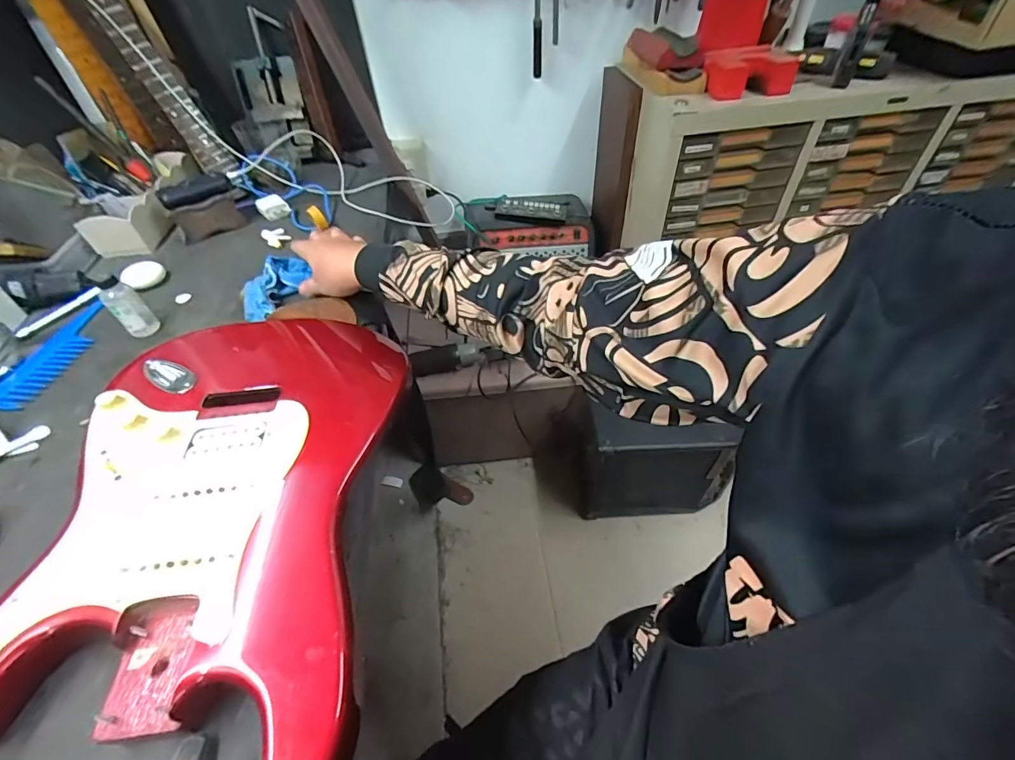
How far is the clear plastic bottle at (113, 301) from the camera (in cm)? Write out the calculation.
Edges: (79, 271), (144, 338)
Actual size ~ 11.9 cm
Apparent size = sqrt((144 - 79)**2 + (338 - 271)**2) = 93 px
Focal length ~ 450 px
Distance from the camera = focal length * actual size / apparent size = 450 * 11.9 / 93 = 57.6 cm
